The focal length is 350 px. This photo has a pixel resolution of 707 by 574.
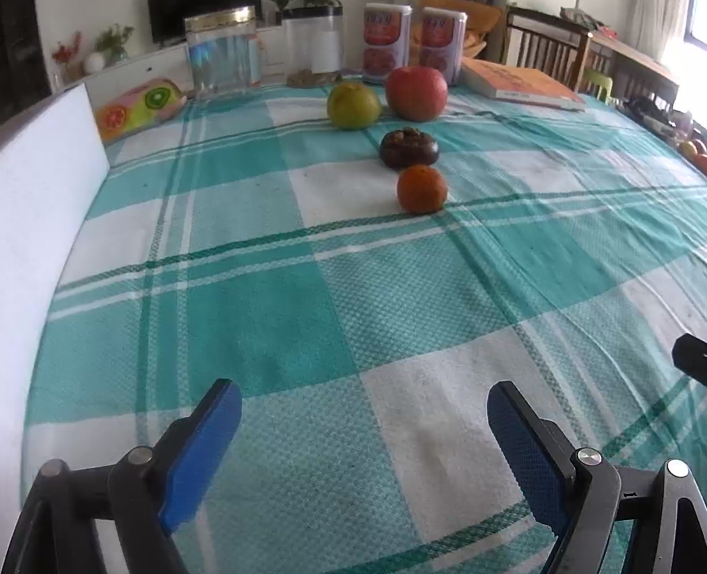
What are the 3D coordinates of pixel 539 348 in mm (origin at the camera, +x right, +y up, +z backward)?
(89, -30, -149)

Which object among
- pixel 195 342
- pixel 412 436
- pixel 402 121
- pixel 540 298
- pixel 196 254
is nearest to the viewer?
pixel 412 436

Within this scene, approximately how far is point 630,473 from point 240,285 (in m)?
0.181

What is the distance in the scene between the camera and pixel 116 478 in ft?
0.183

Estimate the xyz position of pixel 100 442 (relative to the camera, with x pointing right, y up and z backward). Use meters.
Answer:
(-0.112, -0.068, -0.112)

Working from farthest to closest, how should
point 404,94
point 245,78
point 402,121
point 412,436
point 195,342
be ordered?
point 245,78 > point 402,121 > point 404,94 > point 195,342 > point 412,436

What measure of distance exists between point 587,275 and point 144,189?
0.335 meters

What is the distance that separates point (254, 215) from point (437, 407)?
159 millimetres

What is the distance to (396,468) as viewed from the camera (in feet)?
0.381

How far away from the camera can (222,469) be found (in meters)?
0.113

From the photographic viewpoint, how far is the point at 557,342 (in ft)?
0.497

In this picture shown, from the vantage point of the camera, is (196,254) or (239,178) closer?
(196,254)

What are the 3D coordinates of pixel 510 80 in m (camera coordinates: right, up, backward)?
(0.237, 0.315, -0.425)

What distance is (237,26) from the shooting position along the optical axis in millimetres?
315

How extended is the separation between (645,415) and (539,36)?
233.8 cm

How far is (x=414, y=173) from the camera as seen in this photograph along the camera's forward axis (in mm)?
207

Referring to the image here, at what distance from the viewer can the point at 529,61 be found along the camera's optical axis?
1684mm

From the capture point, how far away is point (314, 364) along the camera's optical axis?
0.146m

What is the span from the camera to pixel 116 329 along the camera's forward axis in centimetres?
15.3

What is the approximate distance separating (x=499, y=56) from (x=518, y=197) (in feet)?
7.867

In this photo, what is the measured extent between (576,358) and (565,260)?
77 millimetres

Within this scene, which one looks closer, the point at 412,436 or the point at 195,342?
the point at 412,436

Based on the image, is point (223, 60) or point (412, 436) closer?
point (412, 436)
